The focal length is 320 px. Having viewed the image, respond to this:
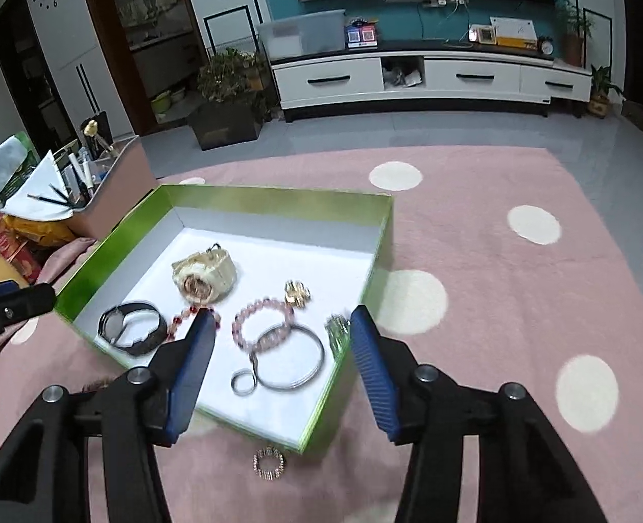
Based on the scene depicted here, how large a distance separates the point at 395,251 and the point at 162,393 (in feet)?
0.888

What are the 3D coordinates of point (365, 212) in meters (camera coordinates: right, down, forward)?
(0.040, -0.043, 0.277)

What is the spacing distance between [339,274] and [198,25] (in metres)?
2.119

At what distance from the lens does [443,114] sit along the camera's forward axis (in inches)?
60.89

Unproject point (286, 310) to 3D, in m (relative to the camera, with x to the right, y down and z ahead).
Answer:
(-0.030, 0.043, 0.275)

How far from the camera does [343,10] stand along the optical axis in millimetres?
1223

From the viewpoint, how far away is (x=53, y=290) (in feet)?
0.455

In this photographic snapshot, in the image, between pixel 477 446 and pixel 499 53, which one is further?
pixel 499 53

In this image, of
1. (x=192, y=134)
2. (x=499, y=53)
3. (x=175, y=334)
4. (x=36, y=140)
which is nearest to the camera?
(x=175, y=334)

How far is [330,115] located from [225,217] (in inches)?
62.54

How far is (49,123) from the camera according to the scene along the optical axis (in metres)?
2.468

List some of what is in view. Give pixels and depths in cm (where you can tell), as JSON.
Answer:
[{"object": "black band", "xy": [132, 327]}, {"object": "silver bangle", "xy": [289, 357]}, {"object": "small ring", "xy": [269, 462]}, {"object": "cream watch", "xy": [203, 278], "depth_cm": 27.1}, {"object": "pink bead bracelet", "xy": [261, 321]}, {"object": "gold brooch", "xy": [296, 293], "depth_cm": 27.5}]

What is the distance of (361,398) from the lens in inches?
8.43

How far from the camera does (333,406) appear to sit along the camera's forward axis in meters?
0.165

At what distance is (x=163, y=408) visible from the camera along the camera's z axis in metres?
0.065

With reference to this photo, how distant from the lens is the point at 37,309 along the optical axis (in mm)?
125

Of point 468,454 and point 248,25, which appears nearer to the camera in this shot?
point 468,454

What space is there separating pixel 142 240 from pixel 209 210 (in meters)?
0.090
